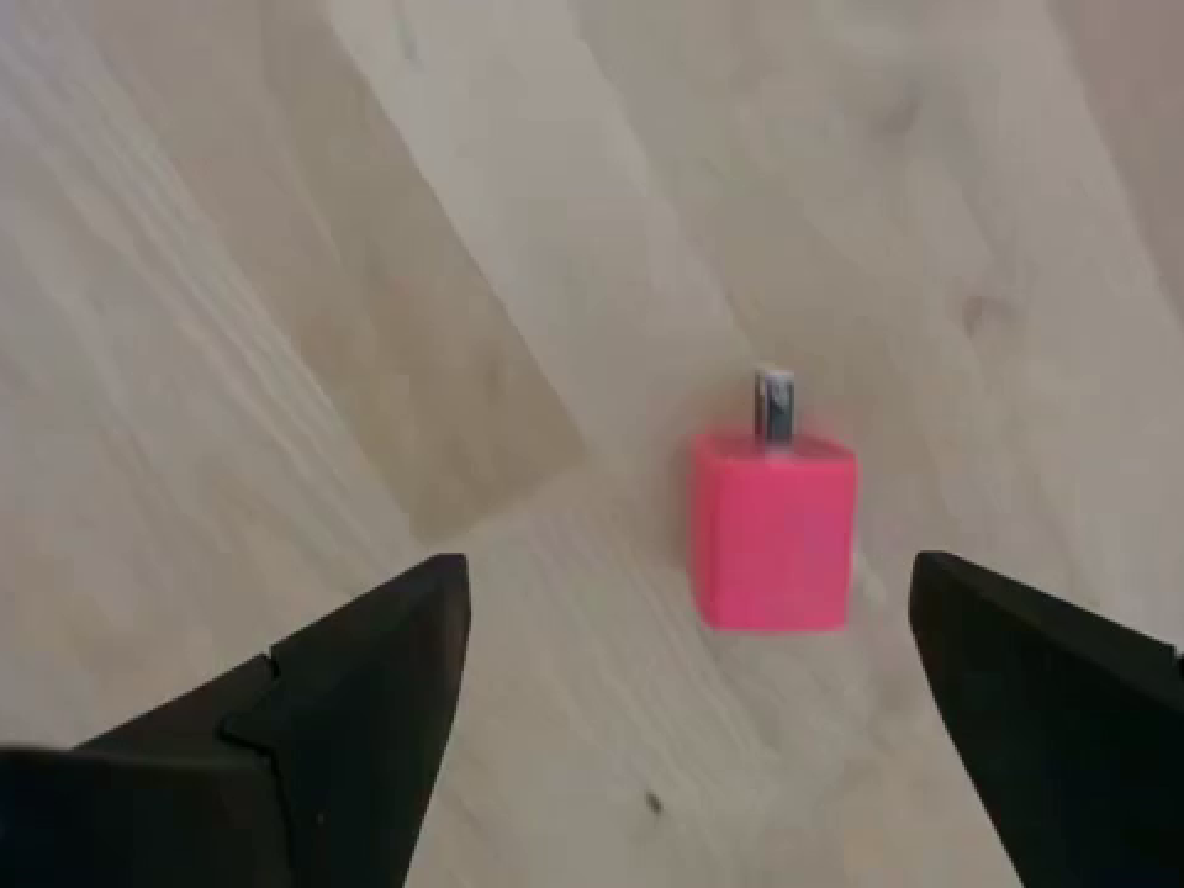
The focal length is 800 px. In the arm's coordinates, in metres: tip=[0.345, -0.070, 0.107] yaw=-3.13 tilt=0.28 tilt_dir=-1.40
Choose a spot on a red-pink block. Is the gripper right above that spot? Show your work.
Red-pink block: pixel (773, 494)
Spot straight below the gripper: (670, 491)
Gap right in the picture ≈ 0.020 m
Gap up in the picture ≈ 0.005 m
Picture right, in the arm's axes = (cos(yaw), sin(yaw)) = (cos(-3.13), sin(-3.13)) = (-1.000, -0.012)
Picture up, in the arm's axes = (-sin(yaw), cos(yaw)) = (0.012, -1.000)
Move = gap right · picture right + gap up · picture up = 0.020 · (-1.000, -0.012) + 0.005 · (0.012, -1.000) = (-0.020, -0.005) m
New position = tip + move = (0.345, -0.070) + (-0.020, -0.005) = (0.325, -0.075) m
Distance to move = √((-0.020)² + (-0.005)²) = 0.021 m
Lined up (within 0.02 m)? 0.021 ≥ 0.02, so no
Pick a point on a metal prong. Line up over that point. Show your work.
Metal prong: pixel (773, 381)
Spot straight below the gripper: (670, 491)
Gap right in the picture ≈ 0.022 m
Gap up in the picture ≈ 0.028 m
Picture right, in the arm's axes = (cos(yaw), sin(yaw)) = (cos(-3.13), sin(-3.13)) = (-1.000, -0.012)
Picture up, in the arm's axes = (-sin(yaw), cos(yaw)) = (0.012, -1.000)
Move = gap right · picture right + gap up · picture up = 0.022 · (-1.000, -0.012) + 0.028 · (0.012, -1.000) = (-0.022, -0.028) m
New position = tip + move = (0.345, -0.070) + (-0.022, -0.028) = (0.323, -0.098) m
Distance to move = √((-0.022)² + (-0.028)²) = 0.036 m
Already lined up (within 0.02 m)? 0.036 ≥ 0.02, so no
